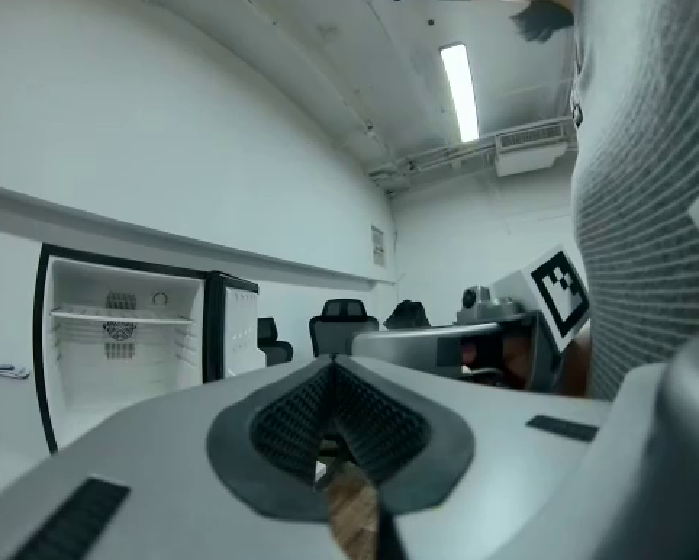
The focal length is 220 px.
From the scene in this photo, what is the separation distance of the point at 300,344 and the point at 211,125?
6.083ft

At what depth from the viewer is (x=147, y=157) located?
77.8 centimetres

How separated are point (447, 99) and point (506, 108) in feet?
2.99

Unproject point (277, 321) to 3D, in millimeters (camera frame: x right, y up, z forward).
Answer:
(-557, -335, 1664)

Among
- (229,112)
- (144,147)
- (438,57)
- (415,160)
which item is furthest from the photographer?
(415,160)

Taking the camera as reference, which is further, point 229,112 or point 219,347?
point 229,112

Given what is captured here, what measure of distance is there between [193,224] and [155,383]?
2.947ft

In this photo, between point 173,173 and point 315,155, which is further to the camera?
point 315,155

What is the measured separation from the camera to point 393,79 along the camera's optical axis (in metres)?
1.77

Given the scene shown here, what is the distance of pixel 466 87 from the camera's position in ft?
4.81

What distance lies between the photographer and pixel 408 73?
1699 mm

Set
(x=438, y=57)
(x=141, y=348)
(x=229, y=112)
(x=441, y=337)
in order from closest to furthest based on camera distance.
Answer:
(x=441, y=337), (x=141, y=348), (x=229, y=112), (x=438, y=57)

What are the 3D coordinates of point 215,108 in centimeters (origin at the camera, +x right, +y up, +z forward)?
(-94.9, 121.4, 109.3)

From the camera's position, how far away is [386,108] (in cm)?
217.1

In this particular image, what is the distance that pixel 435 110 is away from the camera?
7.227ft

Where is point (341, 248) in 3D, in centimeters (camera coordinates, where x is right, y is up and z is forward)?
(-8.5, 33.9, 236.6)

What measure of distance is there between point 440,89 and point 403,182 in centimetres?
173.3

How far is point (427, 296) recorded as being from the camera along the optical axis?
344.5 centimetres

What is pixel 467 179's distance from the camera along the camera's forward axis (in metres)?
3.34

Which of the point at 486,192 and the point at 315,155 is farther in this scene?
the point at 486,192

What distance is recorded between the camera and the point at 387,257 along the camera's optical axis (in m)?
3.46

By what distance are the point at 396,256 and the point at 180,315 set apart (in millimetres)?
3478

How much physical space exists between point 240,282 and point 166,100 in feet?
4.35
